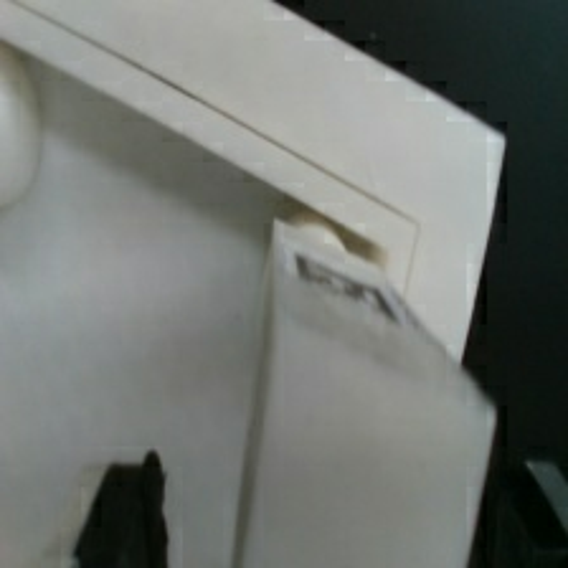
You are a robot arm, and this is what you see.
Q: Report the depth value at point (130, 214).
A: 6 in.
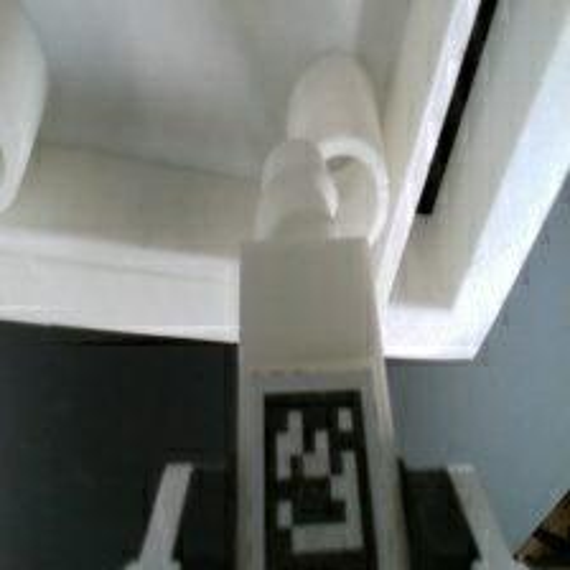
Q: Report the depth value at point (556, 400).
A: 9 in.
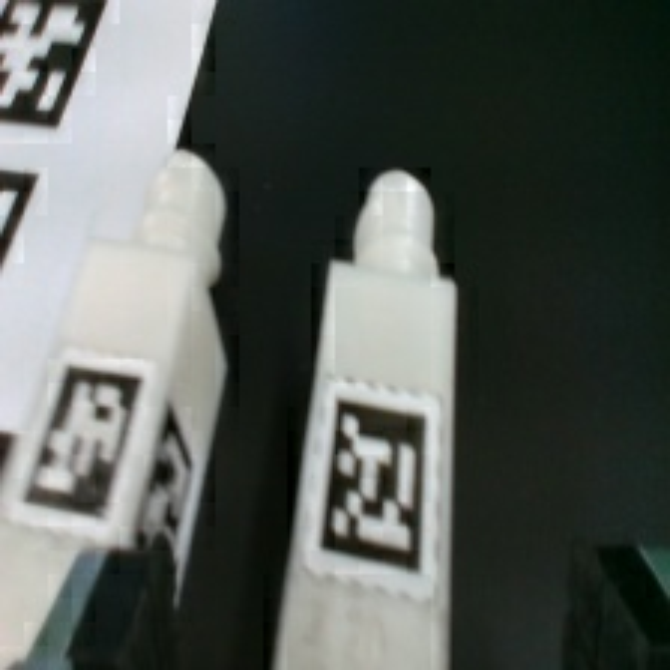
Q: Report the depth value at point (321, 145).
A: 7 in.
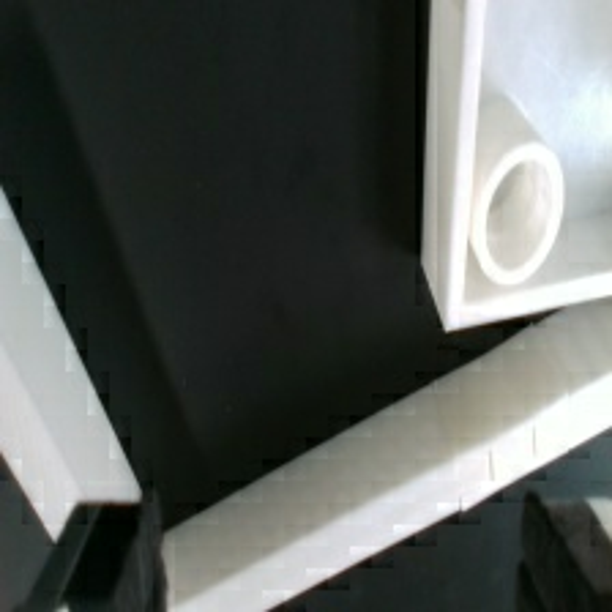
Q: Report the depth value at point (211, 501).
A: 9 in.
